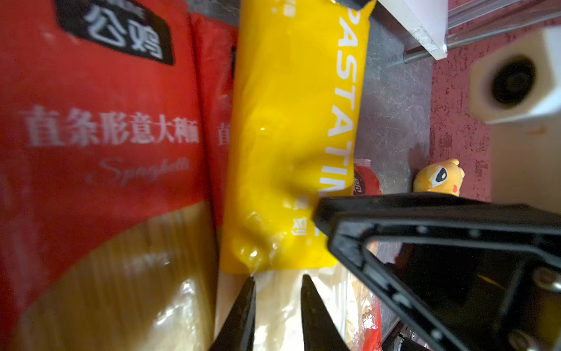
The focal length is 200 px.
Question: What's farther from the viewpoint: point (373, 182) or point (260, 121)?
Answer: point (373, 182)

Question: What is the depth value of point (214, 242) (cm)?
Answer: 11.6

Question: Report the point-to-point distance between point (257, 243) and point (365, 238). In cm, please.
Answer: 5.0

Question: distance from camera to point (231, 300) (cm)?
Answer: 9.9

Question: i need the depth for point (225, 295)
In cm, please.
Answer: 10.1

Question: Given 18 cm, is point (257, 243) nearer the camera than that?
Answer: Yes

